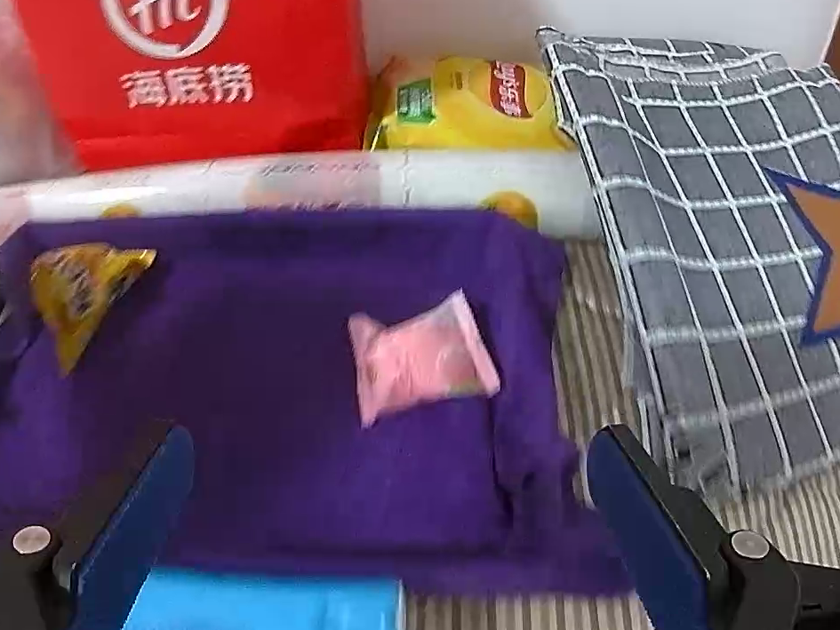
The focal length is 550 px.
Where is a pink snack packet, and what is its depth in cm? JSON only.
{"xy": [425, 356], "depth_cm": 26.8}
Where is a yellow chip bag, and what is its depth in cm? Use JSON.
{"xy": [469, 103], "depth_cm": 37.7}
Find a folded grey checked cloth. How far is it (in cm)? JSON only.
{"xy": [736, 227], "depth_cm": 29.1}
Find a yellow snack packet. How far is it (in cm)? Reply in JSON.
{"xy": [83, 290], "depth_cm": 28.1}
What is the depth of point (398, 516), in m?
0.236
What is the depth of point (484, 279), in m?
0.296
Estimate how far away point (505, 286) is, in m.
0.286
